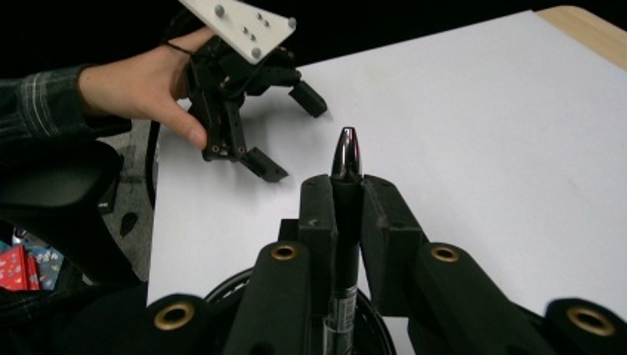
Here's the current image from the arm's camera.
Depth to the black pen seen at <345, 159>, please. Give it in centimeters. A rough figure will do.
Approximately 10 cm.
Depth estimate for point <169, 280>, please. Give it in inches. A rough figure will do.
Somewhere near 10 in.
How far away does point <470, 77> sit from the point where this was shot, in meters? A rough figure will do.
0.36 m or so.
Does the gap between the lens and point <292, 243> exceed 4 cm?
Yes.
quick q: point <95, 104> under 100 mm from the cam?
No.
